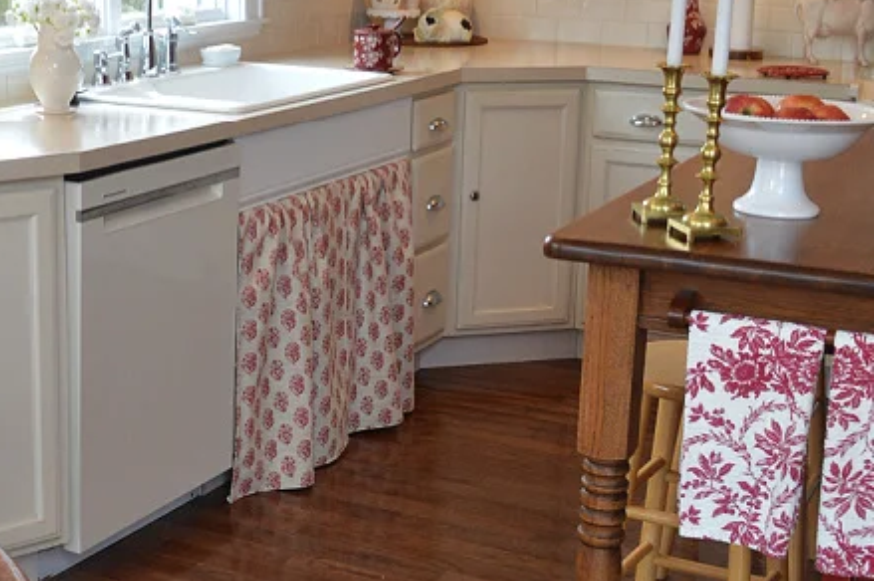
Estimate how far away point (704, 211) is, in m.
2.652
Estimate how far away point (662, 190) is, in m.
2.754
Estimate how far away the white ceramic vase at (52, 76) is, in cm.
389.3
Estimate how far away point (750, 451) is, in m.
2.615
